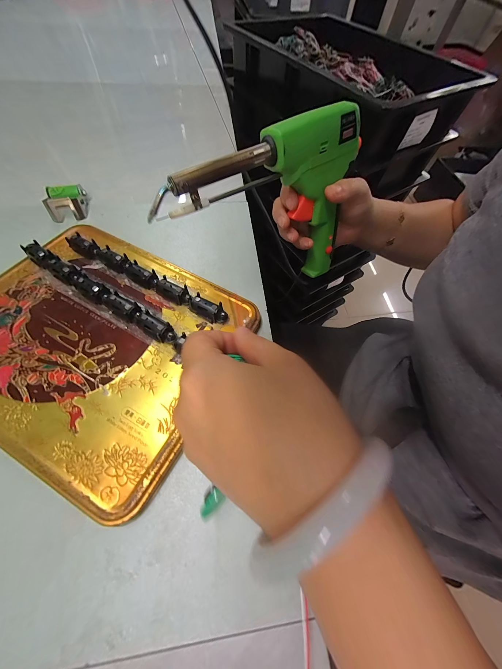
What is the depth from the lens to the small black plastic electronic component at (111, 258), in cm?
23.2
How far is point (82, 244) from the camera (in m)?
0.23
